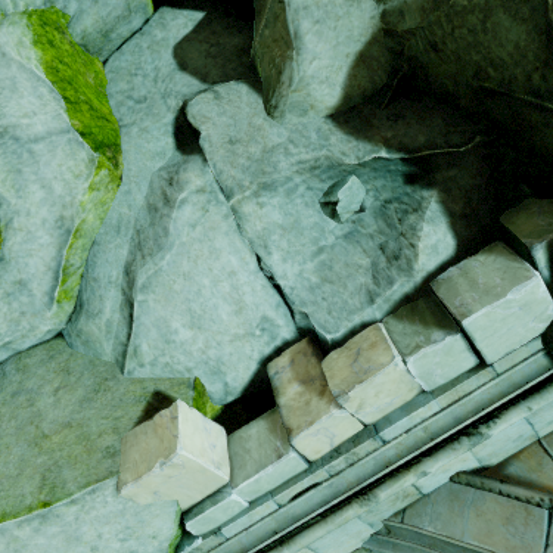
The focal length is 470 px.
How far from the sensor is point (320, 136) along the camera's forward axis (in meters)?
2.97

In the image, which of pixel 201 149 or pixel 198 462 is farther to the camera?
pixel 201 149

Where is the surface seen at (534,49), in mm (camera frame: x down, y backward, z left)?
(-1049, -2000, -1192)

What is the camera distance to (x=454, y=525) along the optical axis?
3033mm

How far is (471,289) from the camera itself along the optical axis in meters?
2.62

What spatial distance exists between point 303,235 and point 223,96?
48.9 inches

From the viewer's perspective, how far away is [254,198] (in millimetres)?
3172

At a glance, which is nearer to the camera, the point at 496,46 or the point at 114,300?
the point at 496,46

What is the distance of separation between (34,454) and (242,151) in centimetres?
233

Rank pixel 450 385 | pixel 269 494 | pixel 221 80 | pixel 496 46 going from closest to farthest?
1. pixel 496 46
2. pixel 450 385
3. pixel 269 494
4. pixel 221 80

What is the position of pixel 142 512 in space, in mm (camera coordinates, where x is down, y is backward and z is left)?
(1350, -3077, 786)

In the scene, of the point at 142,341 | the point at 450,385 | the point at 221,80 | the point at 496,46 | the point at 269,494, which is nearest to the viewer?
the point at 496,46

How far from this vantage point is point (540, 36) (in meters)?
1.94

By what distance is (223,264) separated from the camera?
3.31 meters

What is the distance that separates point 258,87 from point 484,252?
1.93 m

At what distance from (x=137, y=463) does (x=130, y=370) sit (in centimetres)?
73

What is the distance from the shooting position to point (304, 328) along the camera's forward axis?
332 centimetres

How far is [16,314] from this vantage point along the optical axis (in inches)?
146

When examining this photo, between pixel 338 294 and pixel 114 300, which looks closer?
pixel 338 294

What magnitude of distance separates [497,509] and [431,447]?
0.48m

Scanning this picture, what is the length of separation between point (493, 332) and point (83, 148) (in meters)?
3.07

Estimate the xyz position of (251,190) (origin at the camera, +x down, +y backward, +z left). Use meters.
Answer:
(-0.59, -3.13, 0.17)

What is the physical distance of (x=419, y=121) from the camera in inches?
106
